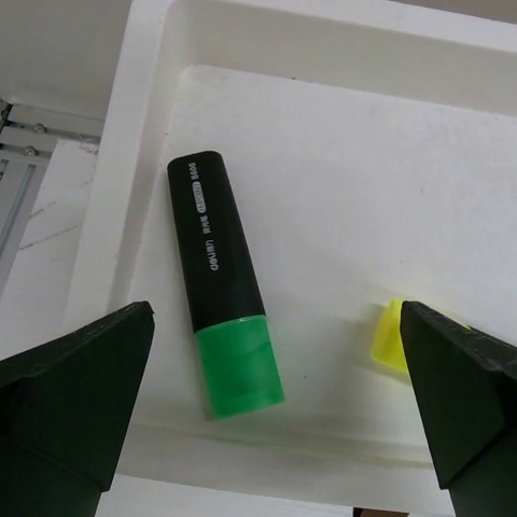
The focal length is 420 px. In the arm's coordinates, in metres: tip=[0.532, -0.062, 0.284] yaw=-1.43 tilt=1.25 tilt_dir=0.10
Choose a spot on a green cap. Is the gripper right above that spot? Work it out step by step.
Green cap: at (235, 349)
Where the gripper would land: (271, 315)
Offset right in the picture ≈ -0.012 m
Offset up in the picture ≈ -0.013 m
Picture right, in the arm's axes = (cos(yaw), sin(yaw)) = (cos(-1.43), sin(-1.43)) = (0.140, -0.990)
Picture up, in the arm's axes = (-sin(yaw), cos(yaw)) = (0.990, 0.140)
Move = offset right · picture right + offset up · picture up = -0.012 · (0.140, -0.990) + (-0.013) · (0.990, 0.140) = (-0.015, 0.010) m
Goal = tip + move = (0.532, -0.062) + (-0.015, 0.010) = (0.517, -0.052) m
Distance to move = √((-0.015)² + 0.010²) = 0.018 m
Lined up (within 0.02 m)? 0.018 < 0.02, so yes
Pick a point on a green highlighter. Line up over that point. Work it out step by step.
Green highlighter: at (223, 293)
Where the gripper would land: (271, 315)
Offset right in the picture ≈ -0.017 m
Offset up in the picture ≈ 0.006 m
Picture right, in the arm's axes = (cos(yaw), sin(yaw)) = (cos(-1.43), sin(-1.43)) = (0.140, -0.990)
Picture up, in the arm's axes = (-sin(yaw), cos(yaw)) = (0.990, 0.140)
Move = offset right · picture right + offset up · picture up = -0.017 · (0.140, -0.990) + 0.006 · (0.990, 0.140) = (0.004, 0.018) m
Goal = tip + move = (0.532, -0.062) + (0.004, 0.018) = (0.536, -0.044) m
Distance to move = √(0.004² + 0.018²) = 0.018 m
Lined up before the move (within 0.02 m)? 0.018 < 0.02, so yes
